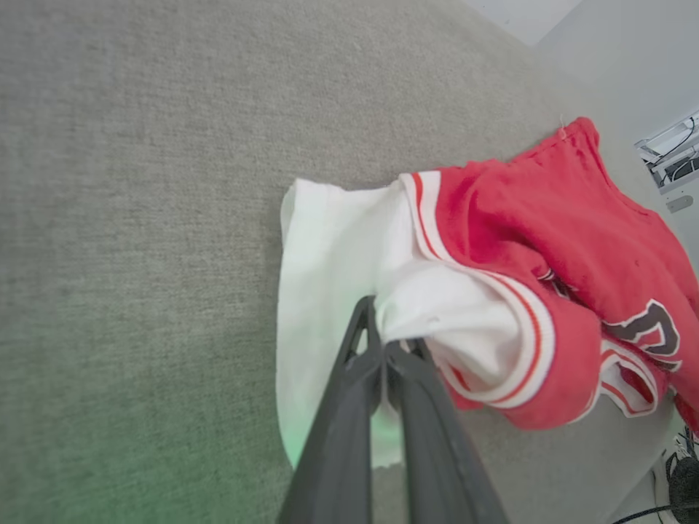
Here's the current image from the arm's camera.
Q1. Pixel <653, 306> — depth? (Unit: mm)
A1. 200 mm

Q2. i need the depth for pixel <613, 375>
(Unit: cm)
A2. 21.7 cm

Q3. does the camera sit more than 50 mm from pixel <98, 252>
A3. Yes

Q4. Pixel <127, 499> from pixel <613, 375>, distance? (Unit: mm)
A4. 258 mm

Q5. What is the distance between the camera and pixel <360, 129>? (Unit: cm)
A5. 17.6 cm

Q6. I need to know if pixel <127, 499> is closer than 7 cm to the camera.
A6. No

